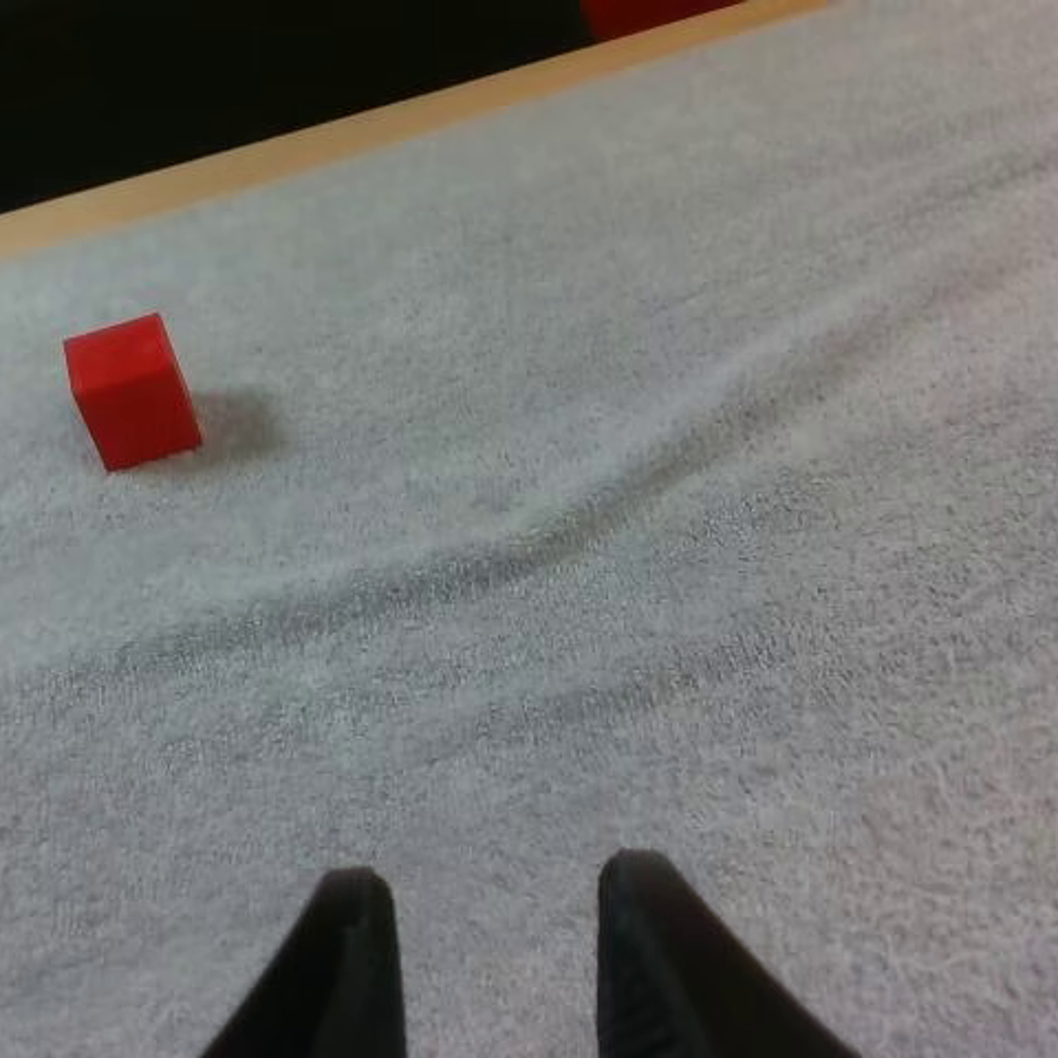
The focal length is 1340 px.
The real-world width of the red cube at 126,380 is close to 3.8 centimeters.
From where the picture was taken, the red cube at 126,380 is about 49.1 centimeters away.
